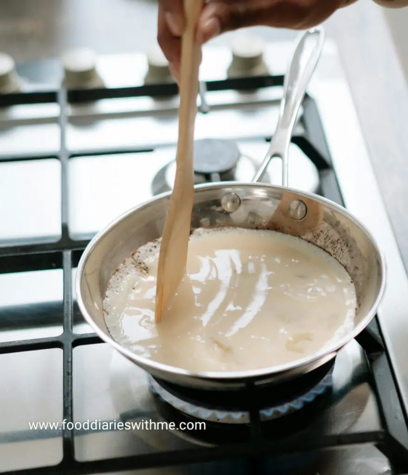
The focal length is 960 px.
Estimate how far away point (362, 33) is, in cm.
99.9
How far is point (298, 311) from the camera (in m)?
0.691
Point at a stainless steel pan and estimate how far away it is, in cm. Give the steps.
Pixel: (244, 214)
Opposite edges: (99, 333), (318, 196)
Apparent span = sqrt((318 - 99)**2 + (333 - 196)**2) = 258 px
Physical span ~ 19.5 cm
Depth = focal length * physical span / apparent span = 960 * 19.5 / 258 = 72.6 cm
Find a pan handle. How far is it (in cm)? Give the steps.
Pixel: (293, 99)
Opposite edges: (259, 180), (314, 28)
Apparent span = sqrt((314 - 259)**2 + (180 - 28)**2) = 162 px
Physical span ~ 13.7 cm
Depth = focal length * physical span / apparent span = 960 * 13.7 / 162 = 81.2 cm
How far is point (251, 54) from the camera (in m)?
0.898
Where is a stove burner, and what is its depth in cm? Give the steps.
Pixel: (239, 400)
Opposite edges: (153, 393), (330, 387)
Apparent span = sqrt((330 - 153)**2 + (393 - 387)**2) = 177 px
Physical span ~ 11.7 cm
Depth = focal length * physical span / apparent span = 960 * 11.7 / 177 = 63.5 cm
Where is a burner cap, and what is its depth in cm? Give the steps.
Pixel: (215, 156)
Opposite edges: (194, 158), (240, 153)
Apparent span = sqrt((240 - 194)**2 + (158 - 153)**2) = 46 px
Physical span ~ 3.9 cm
Depth = focal length * physical span / apparent span = 960 * 3.9 / 46 = 81.4 cm
